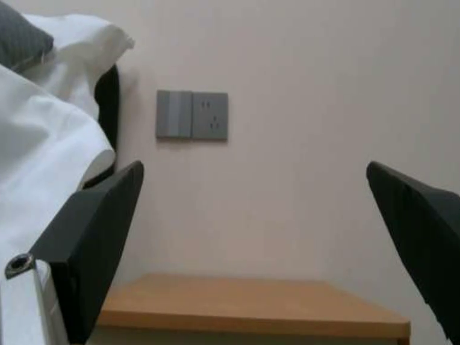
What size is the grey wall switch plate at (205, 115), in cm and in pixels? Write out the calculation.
Real size ≈ 8.8 cm
Endpoints: (192, 115), (228, 116)
Size in the image = sqrt((228 - 192)^2 + (116 - 115)^2) = 36 px
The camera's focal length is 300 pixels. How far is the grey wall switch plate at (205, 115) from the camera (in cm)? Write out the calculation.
Distance = focal length * real size / size in the image = 300 * 8.8 / 36 = 73.3 cm
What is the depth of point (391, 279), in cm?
69.5
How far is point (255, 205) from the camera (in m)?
0.71
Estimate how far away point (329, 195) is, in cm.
71.7
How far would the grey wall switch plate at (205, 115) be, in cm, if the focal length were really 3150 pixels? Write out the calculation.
Distance = focal length * real size / size in the image = 3150 * 8.8 / 36 = 770.0 cm
